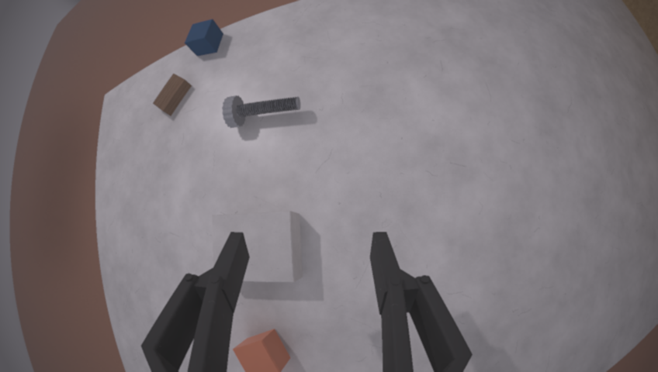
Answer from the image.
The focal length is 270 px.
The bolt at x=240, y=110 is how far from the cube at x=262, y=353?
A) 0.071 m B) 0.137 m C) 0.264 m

C)

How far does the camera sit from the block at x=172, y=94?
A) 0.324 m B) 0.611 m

A)

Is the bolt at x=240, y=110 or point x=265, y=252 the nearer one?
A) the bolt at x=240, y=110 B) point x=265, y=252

B)

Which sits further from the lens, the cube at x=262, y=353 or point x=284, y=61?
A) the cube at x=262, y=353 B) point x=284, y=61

B)

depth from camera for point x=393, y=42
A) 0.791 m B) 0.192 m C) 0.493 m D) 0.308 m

D)

